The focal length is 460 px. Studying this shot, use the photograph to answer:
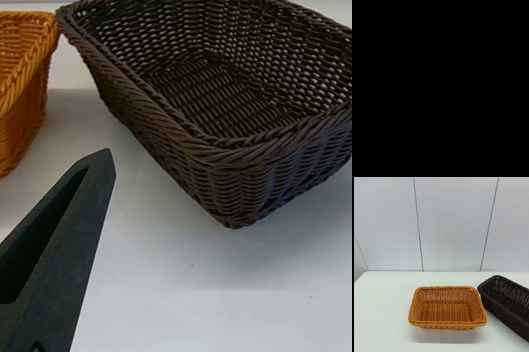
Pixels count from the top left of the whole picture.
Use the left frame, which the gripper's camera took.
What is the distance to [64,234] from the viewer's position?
0.095 metres

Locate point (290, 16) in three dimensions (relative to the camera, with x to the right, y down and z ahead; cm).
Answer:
(10.2, -14.3, 39.6)

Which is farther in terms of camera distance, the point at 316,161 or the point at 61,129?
the point at 61,129

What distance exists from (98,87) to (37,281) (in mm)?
368

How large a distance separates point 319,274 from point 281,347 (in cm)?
5.8

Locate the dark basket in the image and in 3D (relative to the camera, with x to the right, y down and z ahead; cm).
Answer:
(230, 72), at (5.9, -10.9, 48.0)

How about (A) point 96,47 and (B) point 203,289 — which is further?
(A) point 96,47

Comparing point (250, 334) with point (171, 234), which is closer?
point (250, 334)

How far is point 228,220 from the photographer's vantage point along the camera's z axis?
0.319 metres

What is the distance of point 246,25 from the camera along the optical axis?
449mm

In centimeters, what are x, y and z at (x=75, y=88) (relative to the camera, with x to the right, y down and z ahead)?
(-10.5, -9.4, 51.0)

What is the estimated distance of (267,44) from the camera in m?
0.430

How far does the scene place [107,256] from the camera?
1.073ft

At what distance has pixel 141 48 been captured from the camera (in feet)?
1.579

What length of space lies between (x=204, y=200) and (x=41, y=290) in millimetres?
242

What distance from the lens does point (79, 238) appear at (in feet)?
0.339

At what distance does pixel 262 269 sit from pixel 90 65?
0.766 ft

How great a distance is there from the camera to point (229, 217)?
315 millimetres
